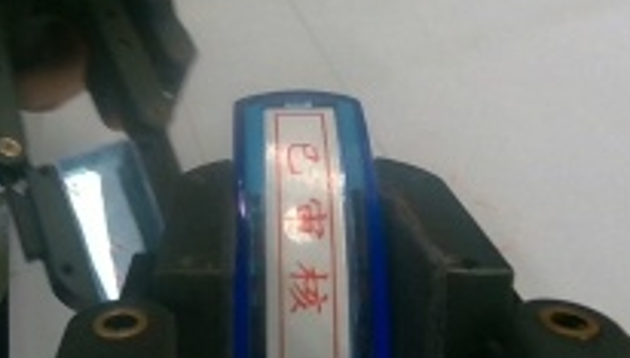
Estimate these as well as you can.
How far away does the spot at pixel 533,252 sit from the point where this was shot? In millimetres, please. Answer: 309 millimetres.
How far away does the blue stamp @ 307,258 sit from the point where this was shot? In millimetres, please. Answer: 87 millimetres.
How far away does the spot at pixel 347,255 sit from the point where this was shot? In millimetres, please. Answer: 88 millimetres.
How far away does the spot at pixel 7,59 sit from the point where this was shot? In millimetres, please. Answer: 175 millimetres.
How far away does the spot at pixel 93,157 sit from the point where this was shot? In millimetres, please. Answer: 177 millimetres.
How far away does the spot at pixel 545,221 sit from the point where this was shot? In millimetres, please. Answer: 321 millimetres.
